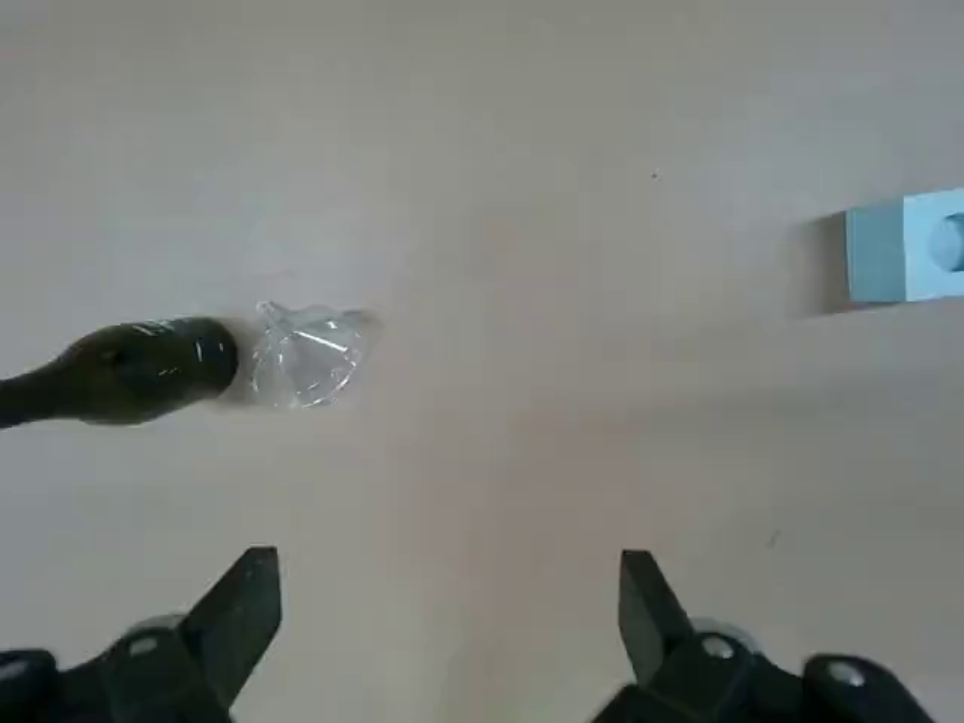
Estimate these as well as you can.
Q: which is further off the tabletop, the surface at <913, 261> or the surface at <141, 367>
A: The surface at <141, 367> is higher.
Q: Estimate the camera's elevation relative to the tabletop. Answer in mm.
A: The camera is at 597 mm.
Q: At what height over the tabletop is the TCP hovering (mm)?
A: I'd estimate 449 mm.
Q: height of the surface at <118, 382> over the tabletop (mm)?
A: It's 162 mm up.
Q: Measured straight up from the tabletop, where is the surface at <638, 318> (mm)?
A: Its height is 0 mm.
